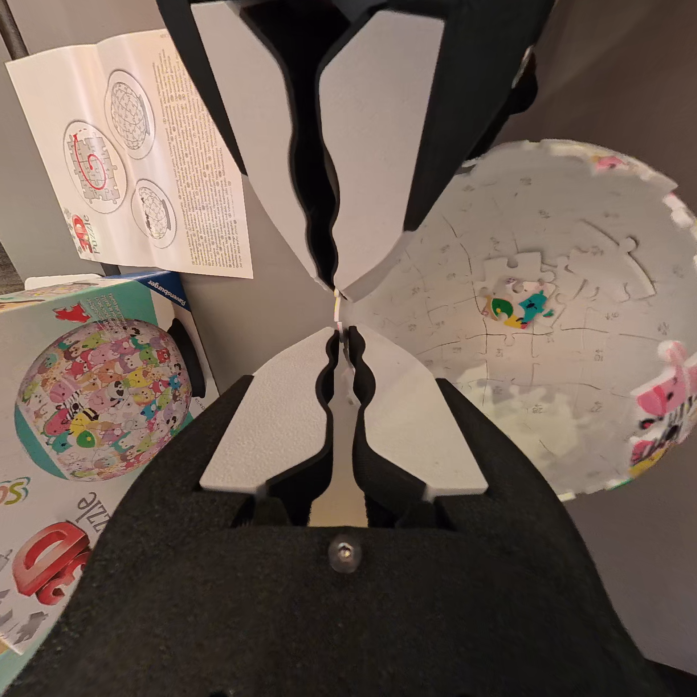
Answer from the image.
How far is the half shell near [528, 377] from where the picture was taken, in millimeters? 155
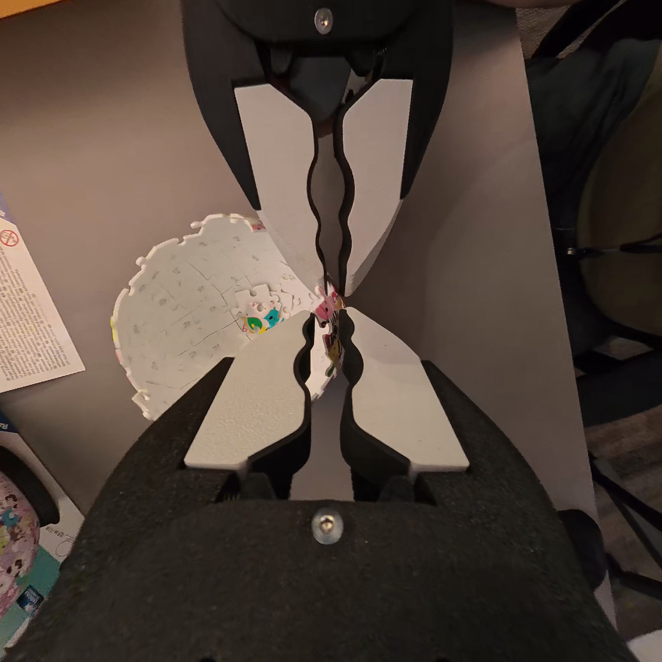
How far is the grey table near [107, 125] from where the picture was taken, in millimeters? 198
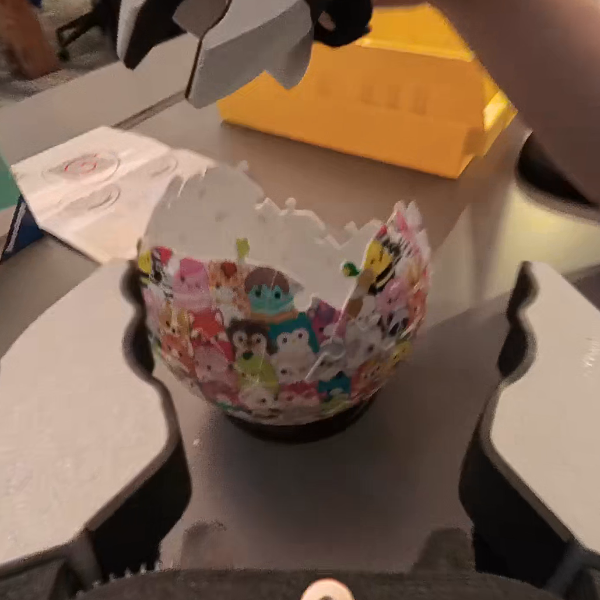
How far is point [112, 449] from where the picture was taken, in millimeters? 73
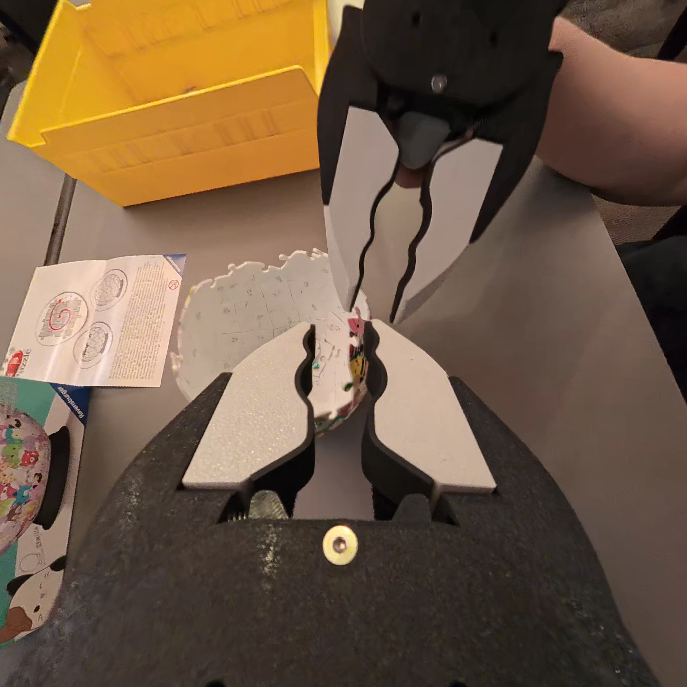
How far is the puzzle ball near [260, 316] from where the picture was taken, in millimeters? 227
